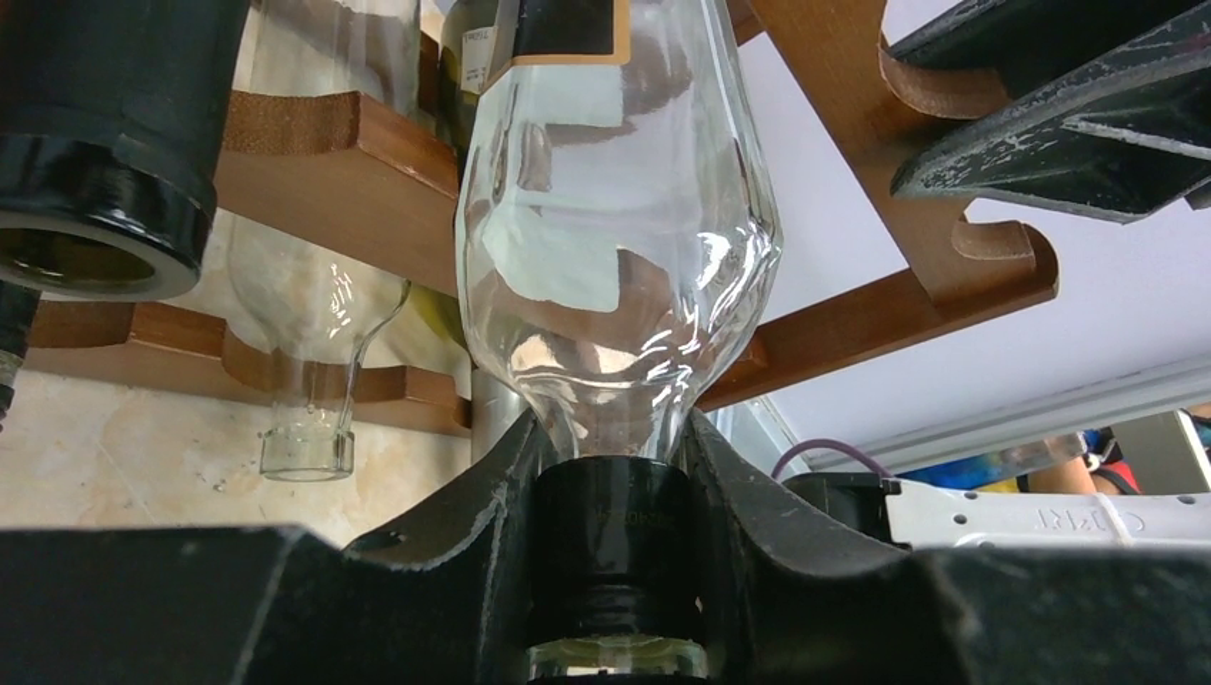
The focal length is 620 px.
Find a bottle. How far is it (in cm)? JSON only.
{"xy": [620, 241], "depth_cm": 11.4}
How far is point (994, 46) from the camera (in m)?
0.150
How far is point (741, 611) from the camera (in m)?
0.080
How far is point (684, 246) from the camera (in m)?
0.116
